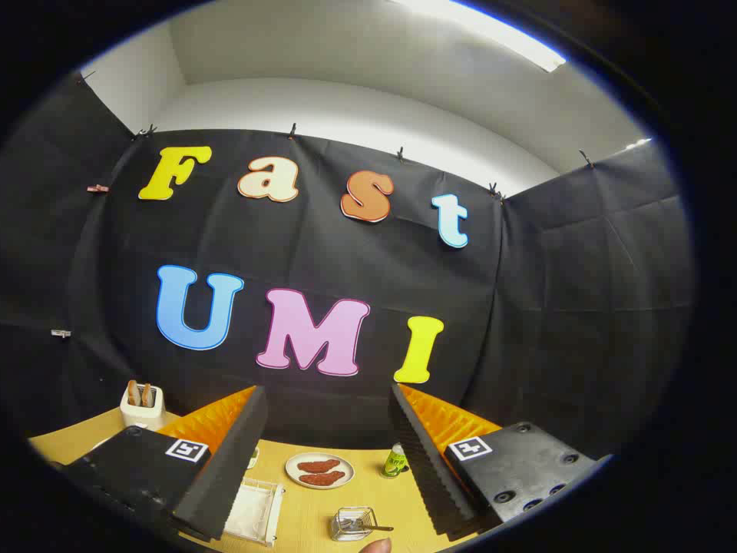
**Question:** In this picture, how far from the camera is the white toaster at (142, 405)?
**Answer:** The depth is 36.2 cm.

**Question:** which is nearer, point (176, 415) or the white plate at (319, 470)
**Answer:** It looks like the white plate at (319, 470) is nearer.

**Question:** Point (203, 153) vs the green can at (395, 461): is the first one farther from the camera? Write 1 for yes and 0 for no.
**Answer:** 1

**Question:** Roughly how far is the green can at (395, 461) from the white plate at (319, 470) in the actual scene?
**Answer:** Approximately 22.1 cm.

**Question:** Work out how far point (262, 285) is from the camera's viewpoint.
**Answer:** The depth is 74.8 cm.

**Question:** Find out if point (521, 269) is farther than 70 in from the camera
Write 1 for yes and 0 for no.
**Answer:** 0

